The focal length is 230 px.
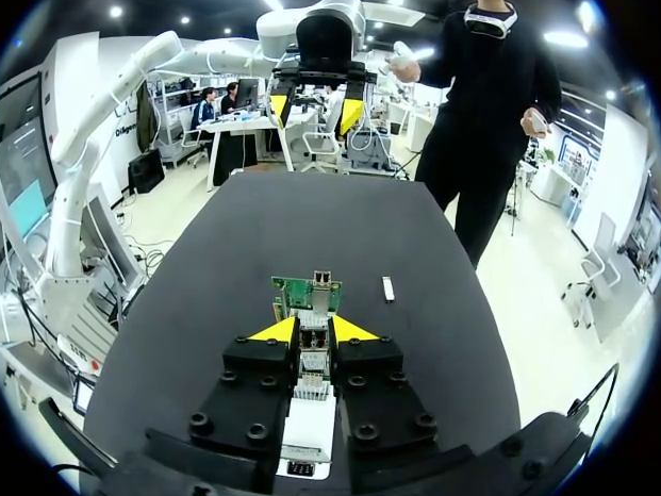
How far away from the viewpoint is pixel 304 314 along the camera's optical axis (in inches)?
8.23

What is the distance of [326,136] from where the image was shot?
7.292 feet

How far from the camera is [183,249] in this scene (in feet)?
1.39

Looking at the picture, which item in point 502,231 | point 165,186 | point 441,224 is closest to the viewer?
point 441,224

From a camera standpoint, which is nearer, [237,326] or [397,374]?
[397,374]

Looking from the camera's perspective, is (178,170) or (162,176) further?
(178,170)

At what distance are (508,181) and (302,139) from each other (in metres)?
2.12

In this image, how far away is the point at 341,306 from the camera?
349 mm

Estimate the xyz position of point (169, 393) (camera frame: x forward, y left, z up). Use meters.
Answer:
(0.204, 0.220, -0.209)

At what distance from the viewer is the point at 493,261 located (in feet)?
5.13

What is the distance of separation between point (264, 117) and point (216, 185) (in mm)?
1004

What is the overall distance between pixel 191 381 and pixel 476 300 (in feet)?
1.60

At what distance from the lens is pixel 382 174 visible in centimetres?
247.8

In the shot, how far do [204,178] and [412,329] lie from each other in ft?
9.55

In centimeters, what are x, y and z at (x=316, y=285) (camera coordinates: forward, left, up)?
(18.0, 1.1, -3.1)

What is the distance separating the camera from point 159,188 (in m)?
2.28

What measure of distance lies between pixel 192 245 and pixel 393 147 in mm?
3889

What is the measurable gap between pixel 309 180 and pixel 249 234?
0.29 meters

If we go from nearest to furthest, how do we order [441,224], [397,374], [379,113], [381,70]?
[397,374] → [441,224] → [381,70] → [379,113]

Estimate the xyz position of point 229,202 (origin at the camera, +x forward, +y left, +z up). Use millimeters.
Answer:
(571, 279, 124)

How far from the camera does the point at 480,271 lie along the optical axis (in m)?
1.48

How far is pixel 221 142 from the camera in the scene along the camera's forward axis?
6.559 feet

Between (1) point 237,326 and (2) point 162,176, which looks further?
(2) point 162,176
